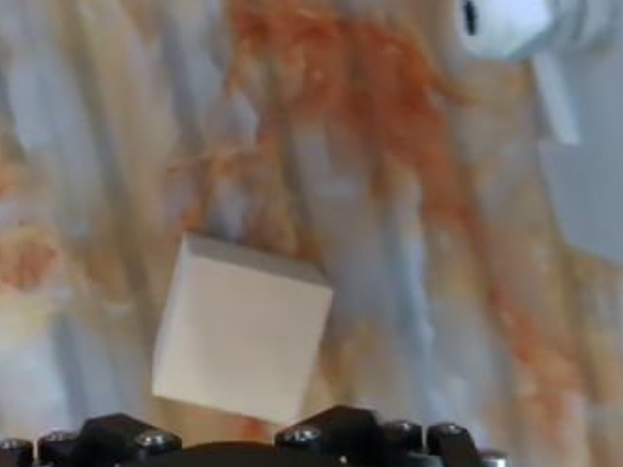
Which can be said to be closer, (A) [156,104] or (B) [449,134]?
(A) [156,104]

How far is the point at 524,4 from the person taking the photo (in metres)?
0.22

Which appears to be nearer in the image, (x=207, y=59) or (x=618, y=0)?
(x=618, y=0)

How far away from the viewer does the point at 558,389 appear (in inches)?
16.92

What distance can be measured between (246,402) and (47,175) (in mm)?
133

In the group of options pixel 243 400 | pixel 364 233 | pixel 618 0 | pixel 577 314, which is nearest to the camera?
pixel 618 0

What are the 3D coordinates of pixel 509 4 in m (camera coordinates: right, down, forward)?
(0.051, -0.059, 0.224)

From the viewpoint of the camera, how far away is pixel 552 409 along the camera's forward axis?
16.97 inches

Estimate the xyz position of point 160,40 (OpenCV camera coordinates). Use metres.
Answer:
(-0.067, -0.086, 0.370)

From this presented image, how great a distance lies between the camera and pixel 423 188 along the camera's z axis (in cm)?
40.2

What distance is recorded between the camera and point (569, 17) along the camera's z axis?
0.750ft

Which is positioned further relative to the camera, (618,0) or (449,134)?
(449,134)

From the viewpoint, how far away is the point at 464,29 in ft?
0.78

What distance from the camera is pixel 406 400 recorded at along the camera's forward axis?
1.367 ft

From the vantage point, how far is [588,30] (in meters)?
0.23

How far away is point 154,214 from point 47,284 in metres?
0.06

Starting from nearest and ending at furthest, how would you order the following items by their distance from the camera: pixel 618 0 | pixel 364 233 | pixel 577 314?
pixel 618 0 → pixel 364 233 → pixel 577 314

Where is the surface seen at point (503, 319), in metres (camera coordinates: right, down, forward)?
(0.092, 0.041, 0.419)

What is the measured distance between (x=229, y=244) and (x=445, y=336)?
115 mm

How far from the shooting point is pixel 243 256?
1.199 feet

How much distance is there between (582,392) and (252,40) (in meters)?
0.23

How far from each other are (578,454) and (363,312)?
0.434 feet

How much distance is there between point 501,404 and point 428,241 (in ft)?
0.29
